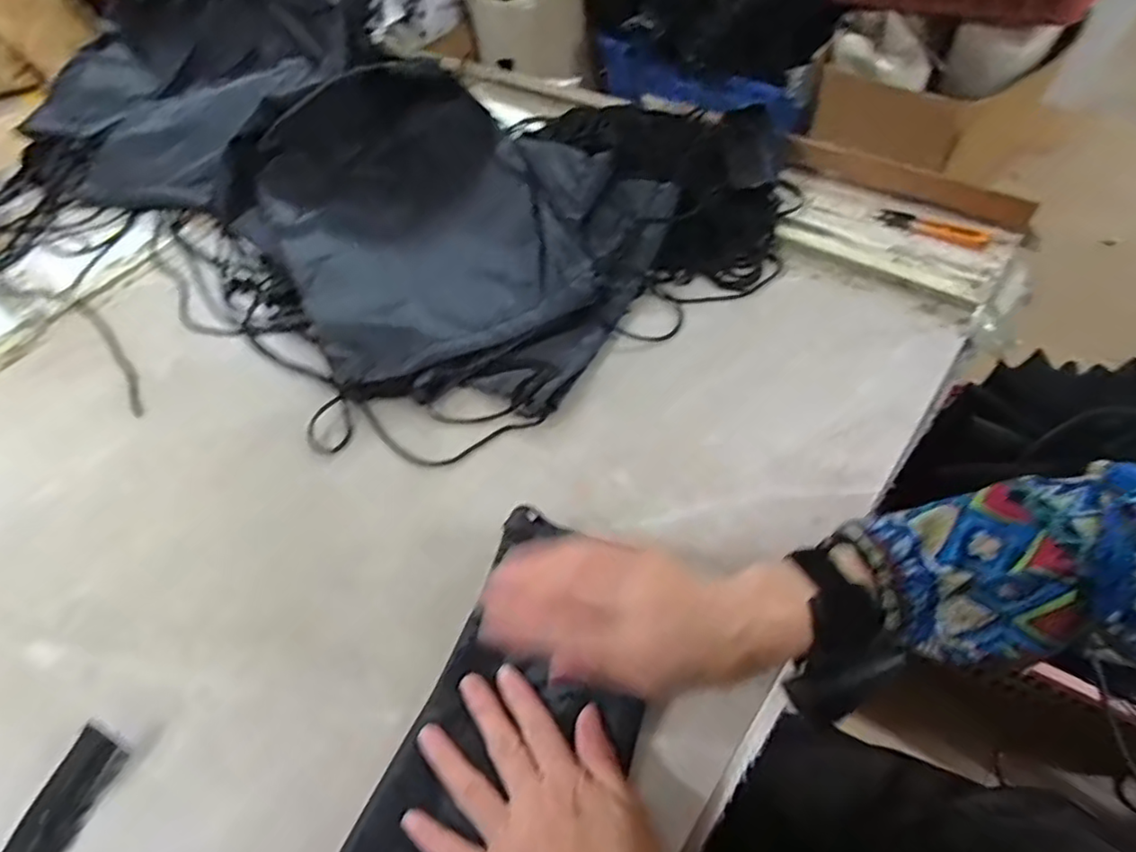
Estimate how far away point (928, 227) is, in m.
0.612
